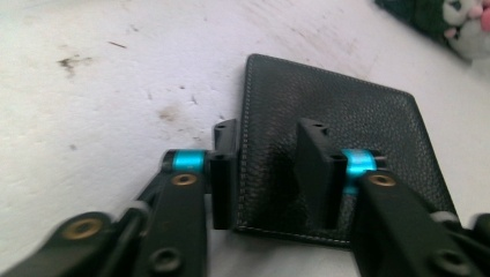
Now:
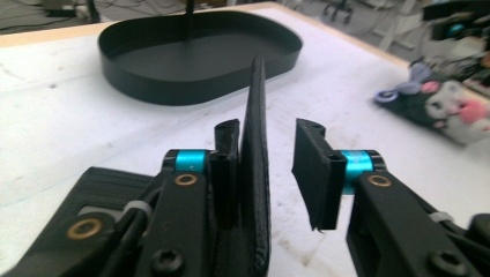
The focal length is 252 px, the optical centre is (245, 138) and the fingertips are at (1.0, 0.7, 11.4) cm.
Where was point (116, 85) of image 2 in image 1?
out of view
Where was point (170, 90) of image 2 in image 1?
out of view
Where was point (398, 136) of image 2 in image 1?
[401, 46]
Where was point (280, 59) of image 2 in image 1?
out of view
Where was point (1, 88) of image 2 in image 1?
out of view
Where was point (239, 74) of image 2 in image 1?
out of view
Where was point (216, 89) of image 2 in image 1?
out of view
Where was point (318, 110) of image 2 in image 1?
[305, 2]
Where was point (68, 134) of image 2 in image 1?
out of view
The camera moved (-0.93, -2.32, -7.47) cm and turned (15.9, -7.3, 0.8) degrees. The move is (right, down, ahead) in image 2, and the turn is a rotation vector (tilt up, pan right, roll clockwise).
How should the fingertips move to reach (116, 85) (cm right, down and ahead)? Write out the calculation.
Match in image 1: out of view, so can't triangulate
Estimated depth ≈ 25.6 cm
Right of the camera = (x − centre x) × depth / focal length = (116 − 245) × 25.6 / 252 = -13.1 cm
Down from the camera = (y − centre y) × depth / focal length = (85 − 138) × 25.6 / 252 = -5.4 cm
Offset = (right, down, depth) − fingertips = (-13.1, -5.4, 25.6) − (1.0, 0.7, 11.4) = (-14.1, -6.1, 14.2) cm
If I closed now, would that point be between the fingertips? no
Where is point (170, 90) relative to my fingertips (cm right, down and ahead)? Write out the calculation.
Match in image 1: out of view, so can't triangulate
Estimated depth ≈ 24.6 cm
Right of the camera = (x − centre x) × depth / focal length = (170 − 245) × 24.6 / 252 = -7.3 cm
Down from the camera = (y − centre y) × depth / focal length = (90 − 138) × 24.6 / 252 = -4.7 cm
Offset = (right, down, depth) − fingertips = (-7.3, -4.7, 24.6) − (1.0, 0.7, 11.4) = (-8.3, -5.4, 13.2) cm
If I closed now, would that point be between the fingertips? no
